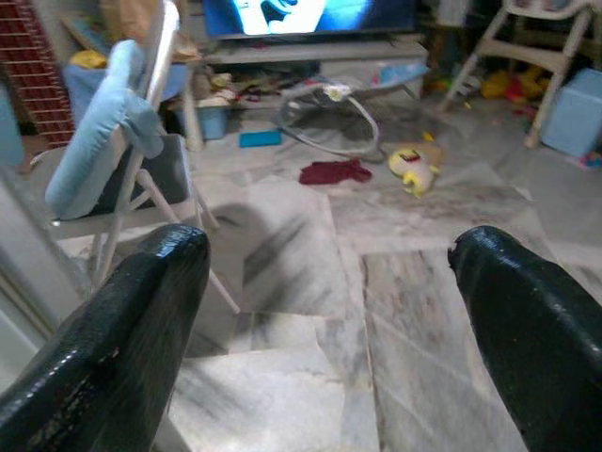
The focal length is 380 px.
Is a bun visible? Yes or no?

no

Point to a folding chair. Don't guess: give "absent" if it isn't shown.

x=121, y=132

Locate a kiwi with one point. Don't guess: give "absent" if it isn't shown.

absent

